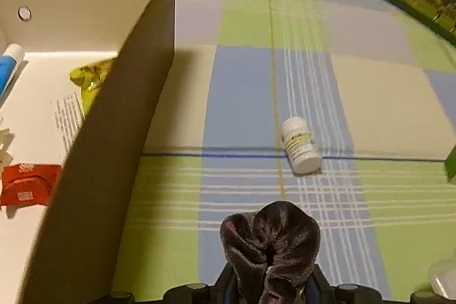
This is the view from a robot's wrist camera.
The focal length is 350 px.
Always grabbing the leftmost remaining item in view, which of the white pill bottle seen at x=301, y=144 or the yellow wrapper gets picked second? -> The white pill bottle.
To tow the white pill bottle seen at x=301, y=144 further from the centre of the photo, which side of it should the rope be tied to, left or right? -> Right.
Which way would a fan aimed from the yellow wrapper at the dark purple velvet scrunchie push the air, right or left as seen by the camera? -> Right.
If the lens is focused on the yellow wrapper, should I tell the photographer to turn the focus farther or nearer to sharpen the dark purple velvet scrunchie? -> Nearer.
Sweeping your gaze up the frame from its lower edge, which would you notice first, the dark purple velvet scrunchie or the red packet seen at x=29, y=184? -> The dark purple velvet scrunchie.
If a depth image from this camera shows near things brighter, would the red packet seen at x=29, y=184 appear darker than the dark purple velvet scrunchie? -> Yes.
